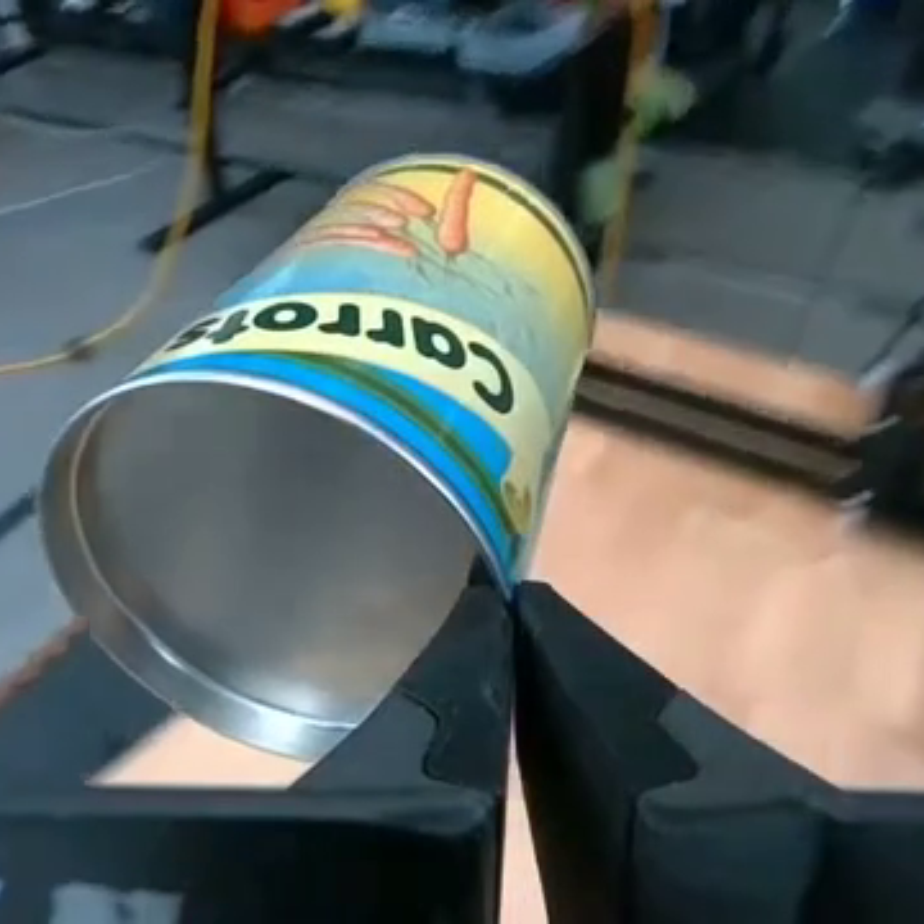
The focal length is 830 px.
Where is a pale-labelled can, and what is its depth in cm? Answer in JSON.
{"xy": [291, 483], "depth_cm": 13.6}
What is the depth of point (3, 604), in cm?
167.9
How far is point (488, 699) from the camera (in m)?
0.073
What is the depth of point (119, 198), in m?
3.092
